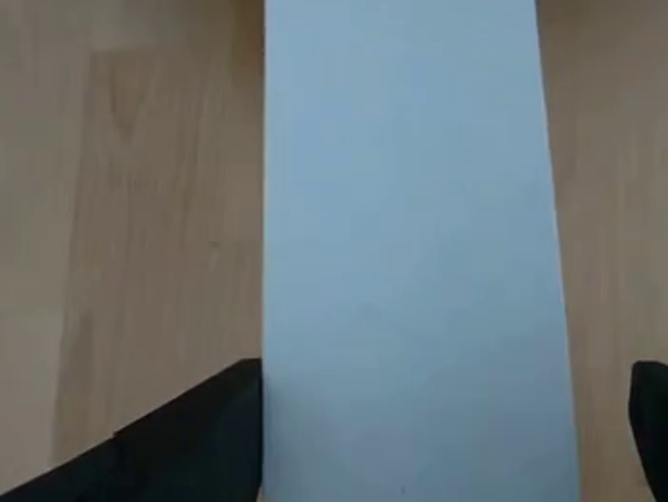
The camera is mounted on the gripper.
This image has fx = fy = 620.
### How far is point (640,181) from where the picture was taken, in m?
0.155m

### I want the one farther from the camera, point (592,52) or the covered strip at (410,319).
point (592,52)

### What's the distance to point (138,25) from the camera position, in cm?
19.5cm

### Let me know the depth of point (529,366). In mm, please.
93mm

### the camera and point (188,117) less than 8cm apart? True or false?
false

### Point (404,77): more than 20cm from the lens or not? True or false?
false

